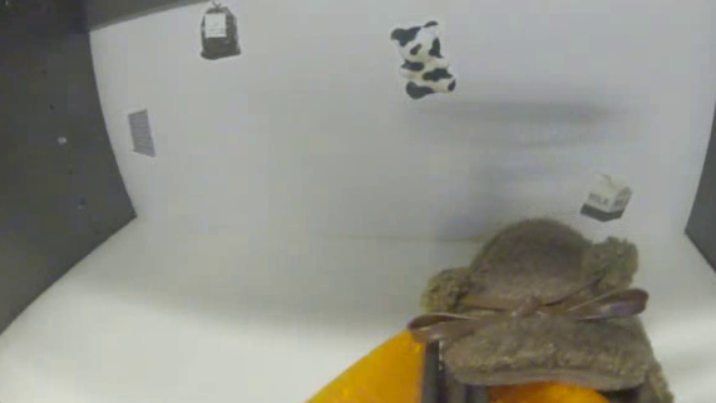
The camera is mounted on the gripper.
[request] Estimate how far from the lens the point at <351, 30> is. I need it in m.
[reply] Roughly 0.228m
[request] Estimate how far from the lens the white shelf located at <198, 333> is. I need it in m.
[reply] Roughly 0.246m
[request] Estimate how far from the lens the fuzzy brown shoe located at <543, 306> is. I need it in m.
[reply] Roughly 0.117m
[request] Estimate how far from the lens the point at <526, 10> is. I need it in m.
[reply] Roughly 0.194m
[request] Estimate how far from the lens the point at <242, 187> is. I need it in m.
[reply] Roughly 0.317m
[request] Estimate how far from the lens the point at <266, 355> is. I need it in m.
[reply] Roughly 0.228m
